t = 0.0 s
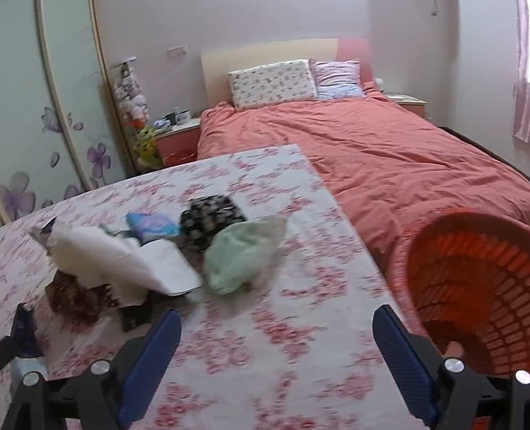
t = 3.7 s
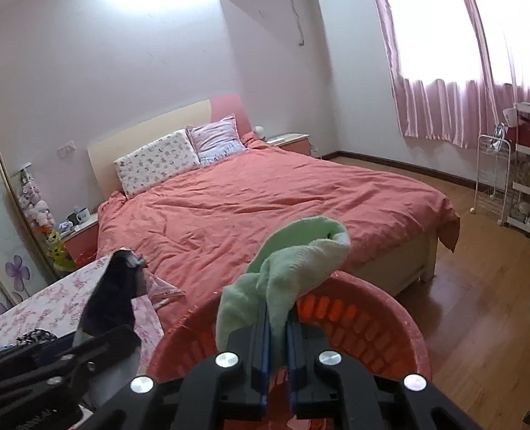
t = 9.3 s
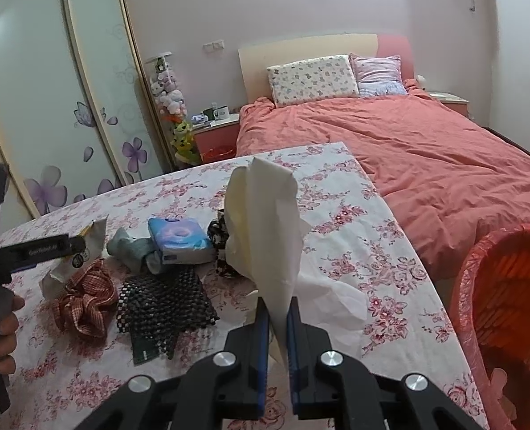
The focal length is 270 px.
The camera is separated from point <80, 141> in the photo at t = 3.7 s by 2.0 m.
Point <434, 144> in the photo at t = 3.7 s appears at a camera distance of 2.0 m.
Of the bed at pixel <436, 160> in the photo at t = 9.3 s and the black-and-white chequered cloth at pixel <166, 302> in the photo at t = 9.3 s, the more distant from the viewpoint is the bed.
